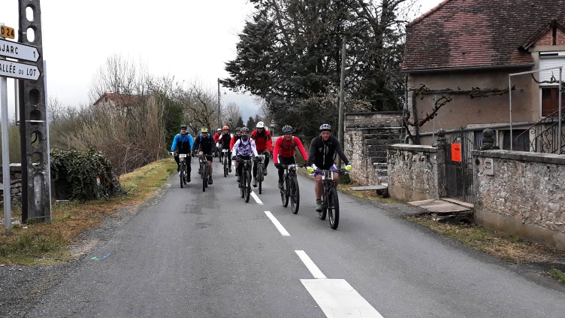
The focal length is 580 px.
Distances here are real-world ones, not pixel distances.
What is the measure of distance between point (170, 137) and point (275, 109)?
31.7 feet

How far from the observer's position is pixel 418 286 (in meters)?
6.10

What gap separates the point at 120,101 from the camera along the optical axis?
35.3 m

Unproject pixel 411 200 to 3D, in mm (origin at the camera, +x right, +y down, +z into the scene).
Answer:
(3299, 1061, 15077)

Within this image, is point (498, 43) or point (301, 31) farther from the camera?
point (301, 31)

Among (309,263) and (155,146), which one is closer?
(309,263)

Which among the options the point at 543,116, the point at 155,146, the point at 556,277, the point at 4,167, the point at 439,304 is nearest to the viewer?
the point at 439,304

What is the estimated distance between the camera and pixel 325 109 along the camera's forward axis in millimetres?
35060

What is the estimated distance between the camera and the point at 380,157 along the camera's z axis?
68.3 feet

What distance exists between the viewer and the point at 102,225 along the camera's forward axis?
10.2 meters

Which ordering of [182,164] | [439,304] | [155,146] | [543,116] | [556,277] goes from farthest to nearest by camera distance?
1. [155,146]
2. [543,116]
3. [182,164]
4. [556,277]
5. [439,304]

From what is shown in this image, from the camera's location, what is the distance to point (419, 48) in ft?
85.9

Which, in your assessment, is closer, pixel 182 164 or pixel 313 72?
pixel 182 164

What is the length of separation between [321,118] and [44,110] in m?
26.1

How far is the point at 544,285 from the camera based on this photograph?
638 cm

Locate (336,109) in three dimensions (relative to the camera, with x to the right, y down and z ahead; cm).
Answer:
(323, -295, 3484)

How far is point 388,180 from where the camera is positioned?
17.8 meters

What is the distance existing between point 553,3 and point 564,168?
70.5 ft

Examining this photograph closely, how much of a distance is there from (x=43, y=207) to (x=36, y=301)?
5102mm

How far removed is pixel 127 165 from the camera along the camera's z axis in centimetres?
3216

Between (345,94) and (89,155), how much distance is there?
23097mm

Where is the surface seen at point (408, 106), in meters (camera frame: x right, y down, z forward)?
(5.65, -2.36, 26.45)

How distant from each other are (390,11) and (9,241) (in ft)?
99.9
